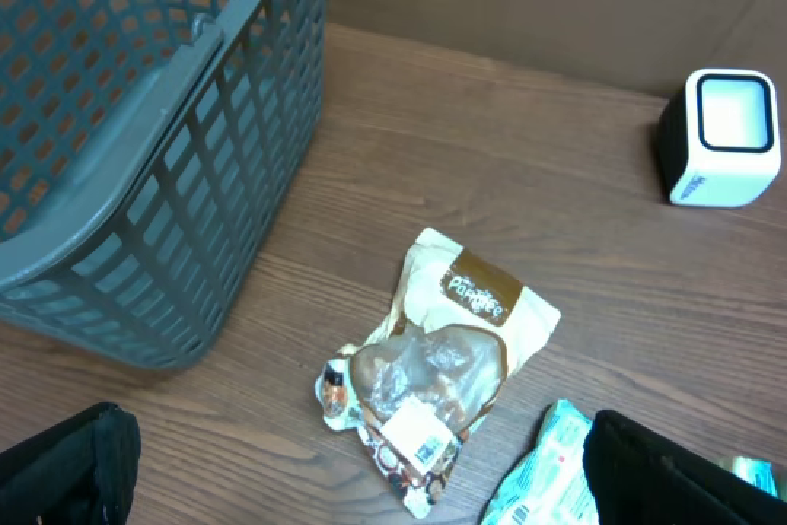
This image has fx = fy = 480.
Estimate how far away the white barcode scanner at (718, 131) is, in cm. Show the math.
Physical size ≈ 14.1 cm
Opposite edges: (718, 69), (718, 206)
Size in the image = 206 - 69 = 137 px
Depth = focal length × physical size / size in the image = 480 × 14.1 / 137 = 49.4 cm
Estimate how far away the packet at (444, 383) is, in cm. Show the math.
Physical size ≈ 12.0 cm
Opposite edges: (371, 334), (486, 412)
Size in the image = √((486 - 371)² + (412 - 334)²) = 139 px
Depth = focal length × physical size / size in the image = 480 × 12.0 / 139 = 41.4 cm
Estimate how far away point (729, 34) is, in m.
0.513
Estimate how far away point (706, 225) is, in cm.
50.2
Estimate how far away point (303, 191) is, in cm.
52.9
